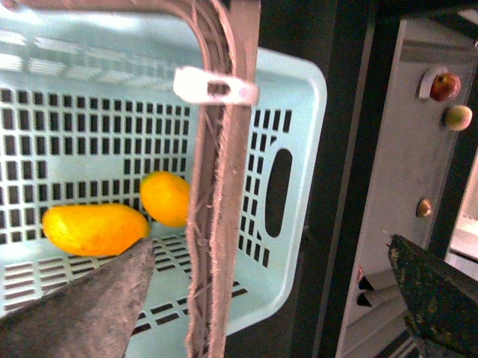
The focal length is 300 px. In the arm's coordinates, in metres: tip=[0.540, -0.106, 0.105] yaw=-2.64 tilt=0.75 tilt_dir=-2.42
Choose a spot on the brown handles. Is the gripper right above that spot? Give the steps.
Brown handles: at (221, 194)
Going straight down, the gripper lands at: (225, 213)
Gap right in the image ≈ -0.003 m
Gap up in the image ≈ 0.009 m
Image right, in the arm's axes = (cos(yaw), sin(yaw)) = (cos(-2.64), sin(-2.64)) = (-0.877, -0.481)
Image up, in the arm's axes = (-sin(yaw), cos(yaw)) = (0.481, -0.877)
Move = gap right · image right + gap up · image up = -0.003 · (-0.877, -0.481) + 0.009 · (0.481, -0.877) = (0.007, -0.006) m
Goal = tip + move = (0.540, -0.106) + (0.007, -0.006) = (0.547, -0.112) m
Distance to move = √(0.007² + (-0.006)²) = 0.009 m
Lined up (within 0.02 m)? 0.009 < 0.02, so yes
